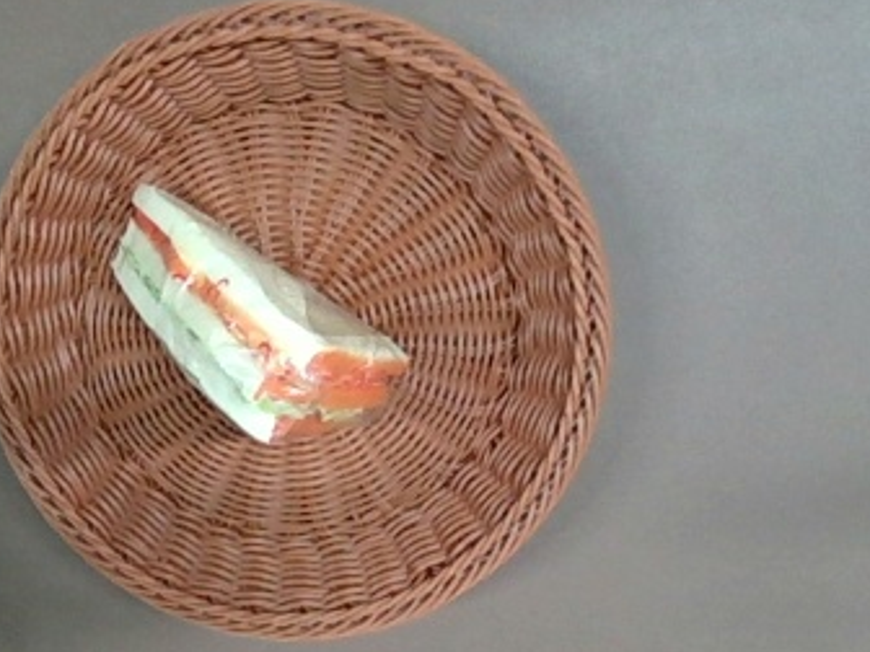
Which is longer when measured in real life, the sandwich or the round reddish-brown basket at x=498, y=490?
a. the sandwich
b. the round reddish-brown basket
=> b. the round reddish-brown basket
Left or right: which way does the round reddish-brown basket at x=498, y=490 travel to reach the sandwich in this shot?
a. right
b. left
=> b. left
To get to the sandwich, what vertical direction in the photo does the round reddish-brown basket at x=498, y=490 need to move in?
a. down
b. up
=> b. up
